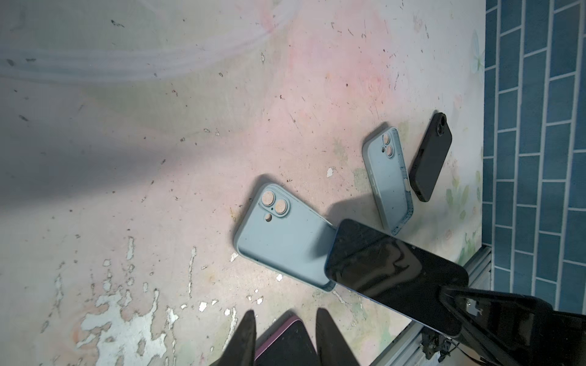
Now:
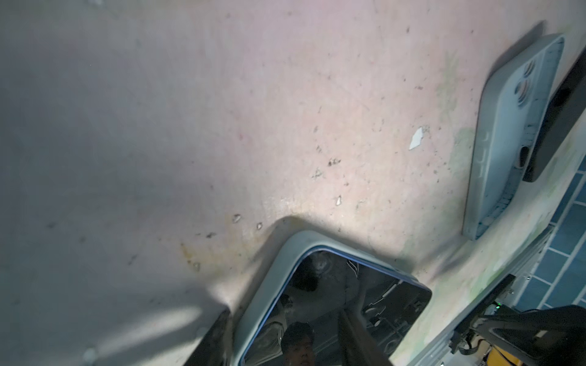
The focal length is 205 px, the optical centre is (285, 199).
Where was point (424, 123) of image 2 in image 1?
[331, 165]
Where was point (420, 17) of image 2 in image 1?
[316, 127]
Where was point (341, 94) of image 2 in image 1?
[288, 154]
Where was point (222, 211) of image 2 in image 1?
[244, 196]
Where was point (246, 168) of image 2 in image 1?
[253, 180]
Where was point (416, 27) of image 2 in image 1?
[315, 131]
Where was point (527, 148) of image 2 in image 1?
[407, 179]
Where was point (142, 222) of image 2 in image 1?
[219, 196]
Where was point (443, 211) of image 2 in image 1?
[362, 214]
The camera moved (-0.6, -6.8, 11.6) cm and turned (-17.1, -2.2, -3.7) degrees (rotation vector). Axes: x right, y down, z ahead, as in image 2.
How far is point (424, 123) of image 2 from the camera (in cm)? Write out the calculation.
In image 1: (331, 165)
Lens distortion: small
With the camera's turn undone = (331, 165) rotated by (17.1, 2.2, 3.7) degrees = (349, 100)
Shift in x = 349 - 424 = -75 px
Pixels from centre = 349 - 285 = 64 px
Depth = (focal length × move right - pixels from centre × move ahead) / shift = (205 × (-0.6) - 64 × 11.6) / (-75) = (-123 - 742.4) / (-75) = -865.4 / (-75) = 11.5 cm
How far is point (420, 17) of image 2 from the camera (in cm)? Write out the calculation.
In image 1: (316, 127)
Lens distortion: small, but non-square pixels can throw off triangulation
Estimated depth ≈ 9.0 cm
